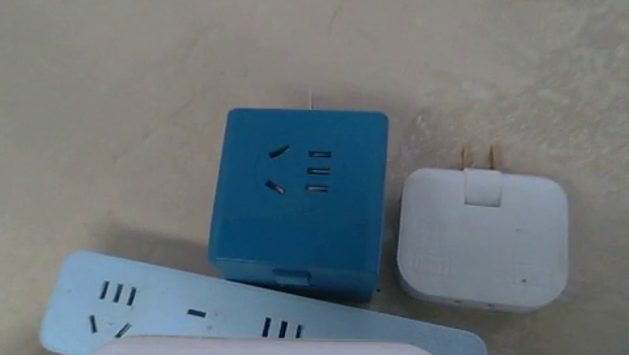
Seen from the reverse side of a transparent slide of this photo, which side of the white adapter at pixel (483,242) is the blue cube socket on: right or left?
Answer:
Right
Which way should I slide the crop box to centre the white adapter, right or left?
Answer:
Right
